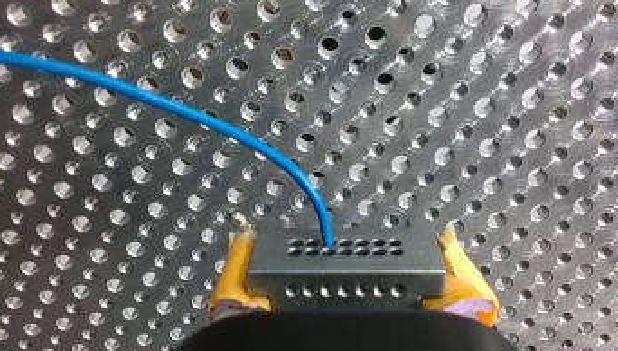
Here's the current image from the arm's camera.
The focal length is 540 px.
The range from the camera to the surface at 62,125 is twenty-five centimetres.
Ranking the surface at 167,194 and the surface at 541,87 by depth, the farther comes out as the surface at 167,194.
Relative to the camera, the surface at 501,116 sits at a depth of twenty-four centimetres.
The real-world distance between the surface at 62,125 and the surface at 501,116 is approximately twenty centimetres.
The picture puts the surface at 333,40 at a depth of twenty-three centimetres.
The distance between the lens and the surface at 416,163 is twenty-five centimetres.
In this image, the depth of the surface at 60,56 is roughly twenty-four centimetres.
